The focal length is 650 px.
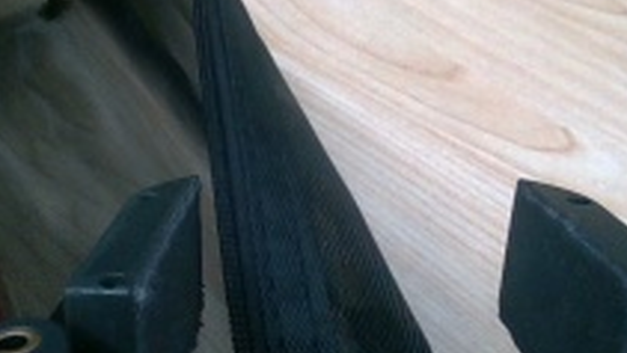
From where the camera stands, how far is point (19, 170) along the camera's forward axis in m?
0.19

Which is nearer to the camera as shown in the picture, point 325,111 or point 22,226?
point 22,226

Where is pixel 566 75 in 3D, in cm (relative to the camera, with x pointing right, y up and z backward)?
(7.9, 3.2, -20.7)

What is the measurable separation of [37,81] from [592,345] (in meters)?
0.19

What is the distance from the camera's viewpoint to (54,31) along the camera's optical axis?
220 millimetres

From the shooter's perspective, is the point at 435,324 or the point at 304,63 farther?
the point at 304,63

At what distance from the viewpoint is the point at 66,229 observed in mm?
177

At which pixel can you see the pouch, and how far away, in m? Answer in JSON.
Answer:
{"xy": [31, 143], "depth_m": 0.194}

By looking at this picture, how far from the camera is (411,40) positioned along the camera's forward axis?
0.717 feet

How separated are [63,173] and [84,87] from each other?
0.03 metres

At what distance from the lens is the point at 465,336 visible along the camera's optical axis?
0.16 m

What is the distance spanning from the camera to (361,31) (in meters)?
0.22

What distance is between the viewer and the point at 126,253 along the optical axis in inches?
3.03

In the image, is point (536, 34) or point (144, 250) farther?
point (536, 34)

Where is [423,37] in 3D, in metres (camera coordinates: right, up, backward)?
(0.037, 0.046, -0.219)

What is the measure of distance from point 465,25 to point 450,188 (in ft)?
0.23

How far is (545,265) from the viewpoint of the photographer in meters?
0.09

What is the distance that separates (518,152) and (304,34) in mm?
81
